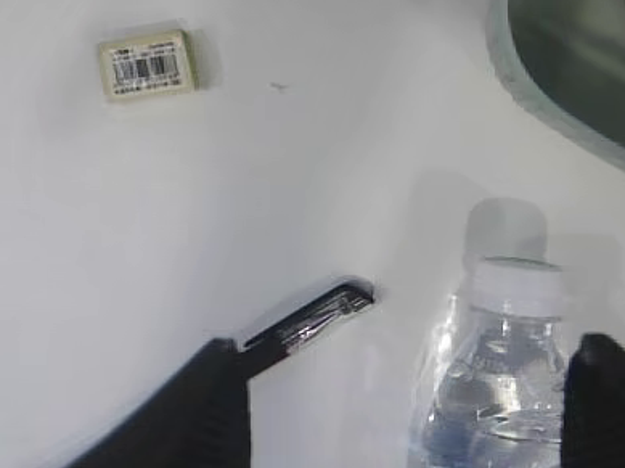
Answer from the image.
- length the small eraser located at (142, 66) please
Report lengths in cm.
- 3.3 cm
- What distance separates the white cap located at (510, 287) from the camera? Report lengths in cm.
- 27.2 cm
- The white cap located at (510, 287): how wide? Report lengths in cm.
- 1.9 cm
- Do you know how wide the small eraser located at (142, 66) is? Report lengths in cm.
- 2.2 cm
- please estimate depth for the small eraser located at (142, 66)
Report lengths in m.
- 0.290 m
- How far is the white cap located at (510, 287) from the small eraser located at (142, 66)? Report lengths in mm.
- 156 mm
